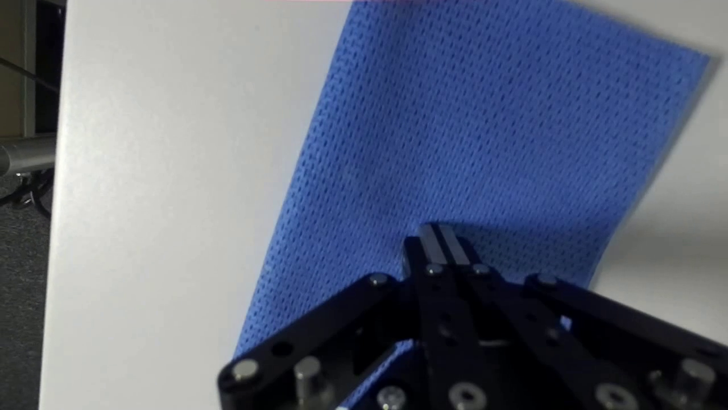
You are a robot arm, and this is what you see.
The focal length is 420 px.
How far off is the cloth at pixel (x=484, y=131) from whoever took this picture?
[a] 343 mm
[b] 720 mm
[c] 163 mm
[c]
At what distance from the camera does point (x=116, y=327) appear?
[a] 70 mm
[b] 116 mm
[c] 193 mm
[c]
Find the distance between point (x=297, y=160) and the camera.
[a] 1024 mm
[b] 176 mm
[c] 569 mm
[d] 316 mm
[b]
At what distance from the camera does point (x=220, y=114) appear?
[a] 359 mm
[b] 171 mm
[b]
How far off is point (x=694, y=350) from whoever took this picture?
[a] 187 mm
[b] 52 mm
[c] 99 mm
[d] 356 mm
[c]
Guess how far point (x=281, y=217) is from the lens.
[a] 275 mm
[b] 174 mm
[b]
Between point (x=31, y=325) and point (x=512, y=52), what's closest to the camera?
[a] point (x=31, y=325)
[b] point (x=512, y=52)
[b]
